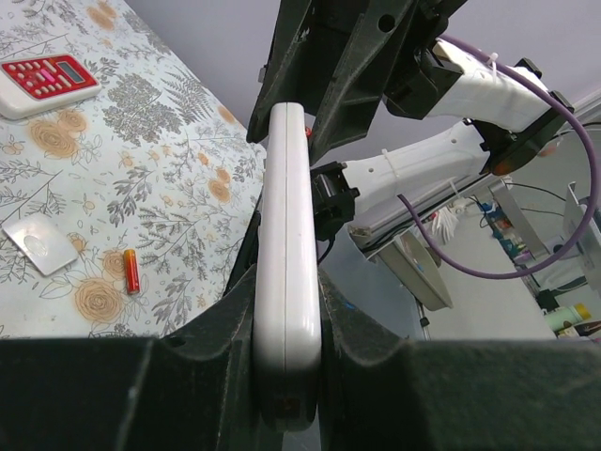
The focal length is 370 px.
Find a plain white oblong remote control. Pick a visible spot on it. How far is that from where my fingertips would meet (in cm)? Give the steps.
Where the fingertips would meet: pixel (289, 273), depth ≈ 14.9 cm
Plain white oblong remote control: pixel (287, 215), depth ≈ 11.1 cm
Forward = object depth - fingertip depth = 11.1 - 14.9 = -3.8 cm
Right of the fingertips ≈ 0.0 cm
Down from the fingertips ≈ -2.2 cm
Distance = sqrt(forward^2 + right^2 + down^2) = sqrt((-3.8)^2 + 0.0^2 + (-2.2)^2) = 4.4 cm
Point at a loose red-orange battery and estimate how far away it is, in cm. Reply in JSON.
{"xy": [131, 270], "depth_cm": 33.9}
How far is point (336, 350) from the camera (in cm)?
7.8
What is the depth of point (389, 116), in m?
0.738
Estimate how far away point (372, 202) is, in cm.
50.3
